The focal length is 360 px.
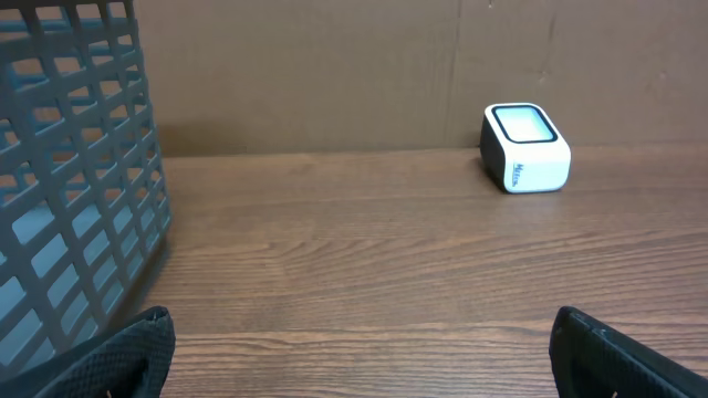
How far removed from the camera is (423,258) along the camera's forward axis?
374mm

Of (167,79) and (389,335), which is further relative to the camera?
(167,79)

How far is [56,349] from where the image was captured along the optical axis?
0.20 meters

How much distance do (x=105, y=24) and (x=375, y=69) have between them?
0.38 meters

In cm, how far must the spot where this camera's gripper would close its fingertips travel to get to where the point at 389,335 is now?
21.4

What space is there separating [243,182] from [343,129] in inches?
7.43

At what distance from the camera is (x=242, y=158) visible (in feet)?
1.99

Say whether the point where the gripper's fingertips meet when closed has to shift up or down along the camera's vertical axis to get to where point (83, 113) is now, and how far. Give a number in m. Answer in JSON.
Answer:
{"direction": "up", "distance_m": 0.088}

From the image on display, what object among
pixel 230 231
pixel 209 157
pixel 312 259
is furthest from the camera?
pixel 209 157

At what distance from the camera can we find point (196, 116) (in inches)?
23.42

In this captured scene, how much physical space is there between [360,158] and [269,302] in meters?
0.32

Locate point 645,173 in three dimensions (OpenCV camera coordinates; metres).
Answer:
(0.429, -0.040, 0.527)

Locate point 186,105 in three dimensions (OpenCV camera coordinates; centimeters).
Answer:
(-27.8, -15.5, 58.5)

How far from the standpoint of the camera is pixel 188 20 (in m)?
0.52

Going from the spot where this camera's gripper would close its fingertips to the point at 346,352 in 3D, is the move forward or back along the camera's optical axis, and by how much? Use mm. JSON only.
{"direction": "forward", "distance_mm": 185}

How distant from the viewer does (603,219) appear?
427mm

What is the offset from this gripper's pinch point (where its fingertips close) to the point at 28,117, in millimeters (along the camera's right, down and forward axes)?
(-168, -76, 88)

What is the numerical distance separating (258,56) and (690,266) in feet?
1.95

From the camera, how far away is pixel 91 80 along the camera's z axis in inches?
9.09

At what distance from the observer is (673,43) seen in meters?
0.55

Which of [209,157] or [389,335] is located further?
[209,157]

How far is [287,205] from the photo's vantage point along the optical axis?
18.64 inches

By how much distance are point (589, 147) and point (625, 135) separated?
7.2 cm

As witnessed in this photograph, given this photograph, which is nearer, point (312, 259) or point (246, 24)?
point (312, 259)

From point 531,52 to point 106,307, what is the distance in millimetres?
617

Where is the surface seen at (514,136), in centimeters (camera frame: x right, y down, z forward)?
(21.0, -8.4, 47.5)

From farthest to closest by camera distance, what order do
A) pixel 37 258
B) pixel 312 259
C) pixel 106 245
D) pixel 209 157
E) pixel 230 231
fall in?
pixel 209 157 → pixel 230 231 → pixel 312 259 → pixel 106 245 → pixel 37 258
